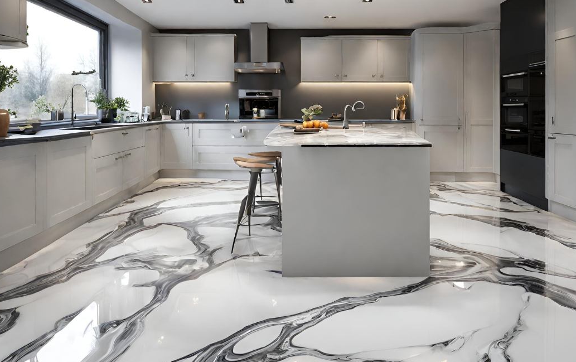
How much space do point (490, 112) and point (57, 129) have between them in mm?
5787

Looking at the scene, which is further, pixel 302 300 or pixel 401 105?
pixel 401 105

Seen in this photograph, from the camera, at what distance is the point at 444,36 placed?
23.4 feet

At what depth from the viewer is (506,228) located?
4.34m

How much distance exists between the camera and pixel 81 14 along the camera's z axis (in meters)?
5.91

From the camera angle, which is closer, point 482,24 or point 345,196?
point 345,196

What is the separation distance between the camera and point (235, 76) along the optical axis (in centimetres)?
766

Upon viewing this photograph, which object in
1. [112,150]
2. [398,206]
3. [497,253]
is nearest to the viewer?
[398,206]

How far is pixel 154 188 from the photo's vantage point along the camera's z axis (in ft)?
21.9

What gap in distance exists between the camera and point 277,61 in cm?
788

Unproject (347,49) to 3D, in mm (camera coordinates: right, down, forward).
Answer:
(935, -2063, 7574)

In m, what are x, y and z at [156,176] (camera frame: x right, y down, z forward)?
(-2.07, -0.07, 7.56)

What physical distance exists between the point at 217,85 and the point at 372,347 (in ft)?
21.3

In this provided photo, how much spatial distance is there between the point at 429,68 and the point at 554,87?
99.2 inches

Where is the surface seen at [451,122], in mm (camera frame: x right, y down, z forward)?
(2438, -874, 7230)

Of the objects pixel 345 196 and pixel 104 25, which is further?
pixel 104 25

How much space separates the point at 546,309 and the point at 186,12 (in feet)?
18.8

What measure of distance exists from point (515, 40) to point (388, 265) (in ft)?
13.1

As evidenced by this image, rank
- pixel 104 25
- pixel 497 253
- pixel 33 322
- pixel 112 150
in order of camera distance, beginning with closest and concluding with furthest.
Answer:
pixel 33 322 → pixel 497 253 → pixel 112 150 → pixel 104 25

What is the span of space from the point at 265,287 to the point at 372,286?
64 cm

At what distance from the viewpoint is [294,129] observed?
405cm

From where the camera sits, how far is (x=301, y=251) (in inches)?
121

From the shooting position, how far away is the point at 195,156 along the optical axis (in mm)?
7517
